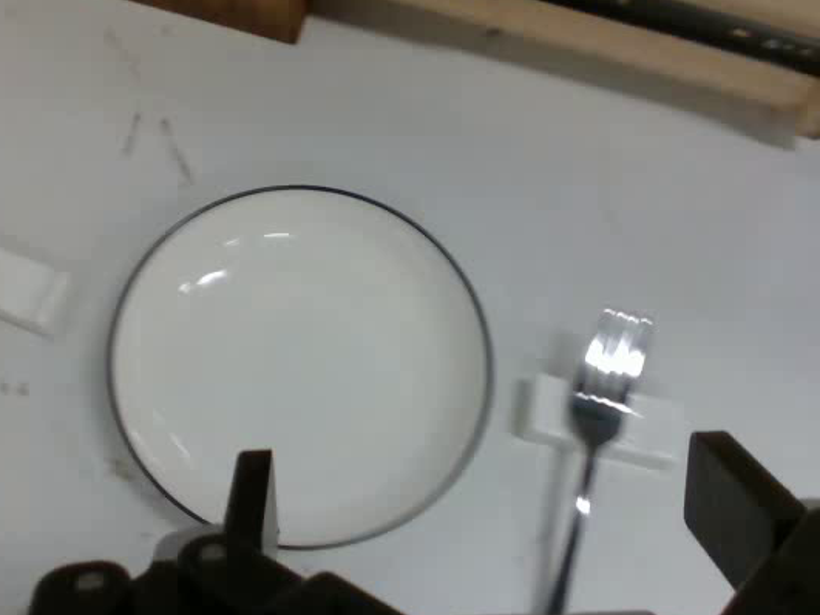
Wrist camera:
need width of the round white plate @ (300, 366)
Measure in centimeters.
around 18.4 centimeters
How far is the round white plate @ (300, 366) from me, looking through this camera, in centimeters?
around 46.8 centimeters
